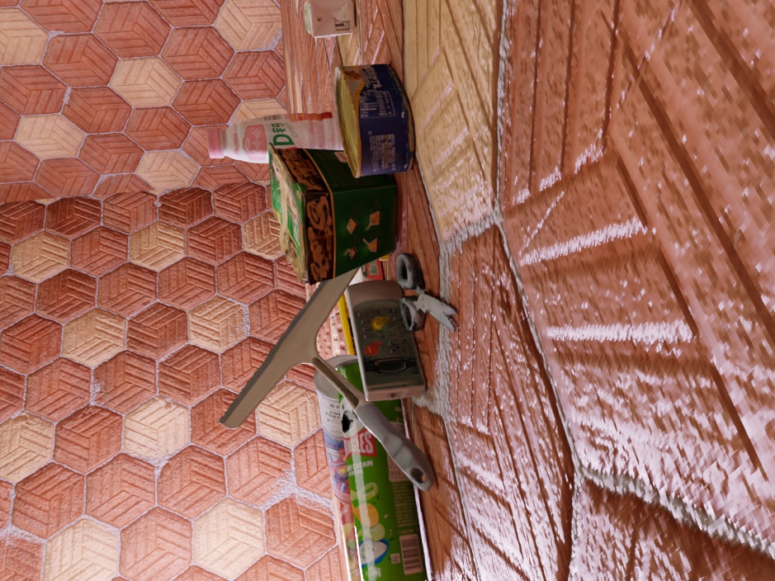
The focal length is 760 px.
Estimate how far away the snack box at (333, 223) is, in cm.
75.5
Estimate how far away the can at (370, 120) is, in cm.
67.4
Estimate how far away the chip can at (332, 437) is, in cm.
95.5
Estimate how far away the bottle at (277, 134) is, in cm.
107.1
